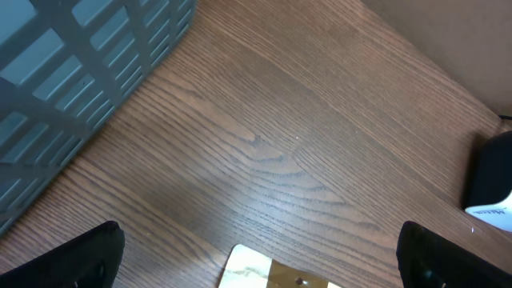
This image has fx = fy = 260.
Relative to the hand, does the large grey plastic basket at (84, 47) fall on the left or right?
Measured against the claw, the large grey plastic basket at (84, 47) lies left.
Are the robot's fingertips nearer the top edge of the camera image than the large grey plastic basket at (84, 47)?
No.
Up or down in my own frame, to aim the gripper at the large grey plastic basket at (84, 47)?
For pointing at the large grey plastic basket at (84, 47), the required vertical shift in the end effector's frame is up.
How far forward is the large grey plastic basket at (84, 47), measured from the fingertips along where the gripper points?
The fingertips would come level with the large grey plastic basket at (84, 47) after a forward move of 7 centimeters.
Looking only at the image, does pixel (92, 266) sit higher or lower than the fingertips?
Pixel (92, 266) is lower in the image.
